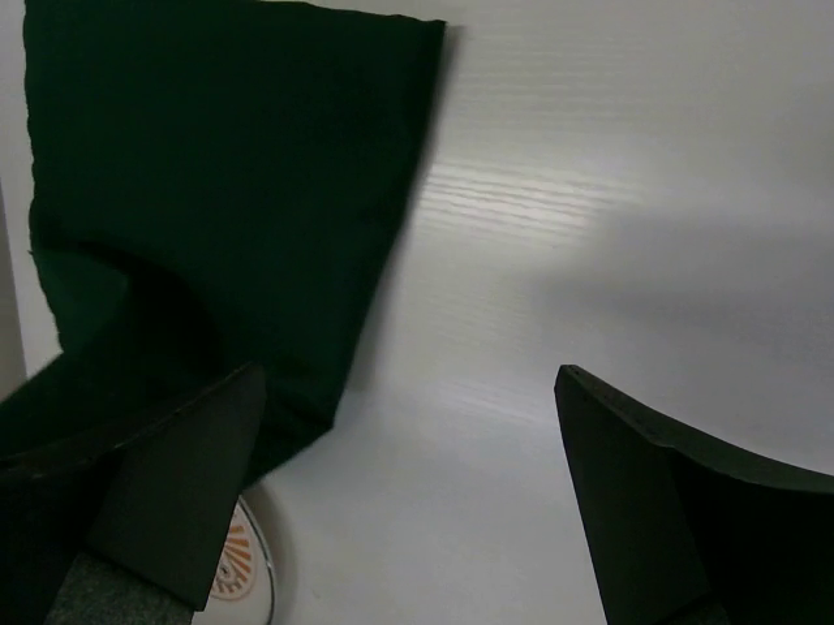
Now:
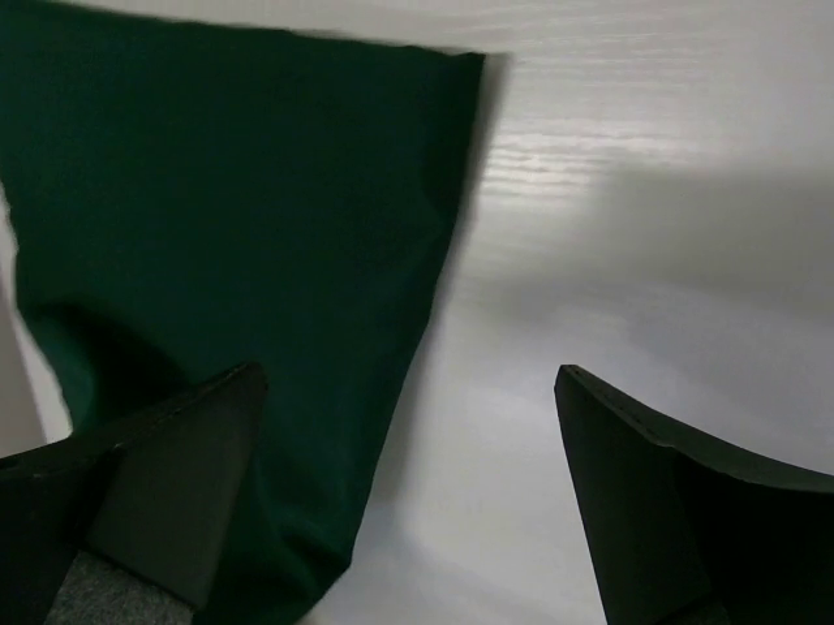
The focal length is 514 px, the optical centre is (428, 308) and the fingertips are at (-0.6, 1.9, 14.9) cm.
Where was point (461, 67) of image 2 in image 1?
[430, 30]
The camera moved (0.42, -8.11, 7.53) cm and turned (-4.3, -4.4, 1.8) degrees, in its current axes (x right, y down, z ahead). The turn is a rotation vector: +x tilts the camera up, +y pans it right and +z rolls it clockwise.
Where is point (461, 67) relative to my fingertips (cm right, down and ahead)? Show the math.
In image 1: (430, 30)
Lens distortion: small
Corrected for the turn = (430, 30) rotated by (4.3, 4.4, -1.8) degrees = (461, -23)
Shift in y = -23 - 67 = -90 px
Pixels from centre = -23 - 308 = -331 px
Depth = (focal length * move down - pixels from centre * move ahead) / shift = (514 * (-8.11) - (-331) * 7.53) / (-90) = (-4168.54 - (-2492.43)) / (-90) = -1676.11 / (-90) = 18.6 cm
Right of the camera = (x - centre x) * depth / focal length = (461 - 428) * 18.6 / 514 = 1.2 cm
Down from the camera = (y - centre y) * depth / focal length = (67 - 308) * 18.6 / 514 = -8.7 cm
From the fingertips = (right, down, depth) - fingertips = (1.2, -8.7, 18.6) - (-0.6, 1.9, 14.9) = (1.8, -10.6, 3.7) cm
If I closed now, would that point be between the fingertips? no
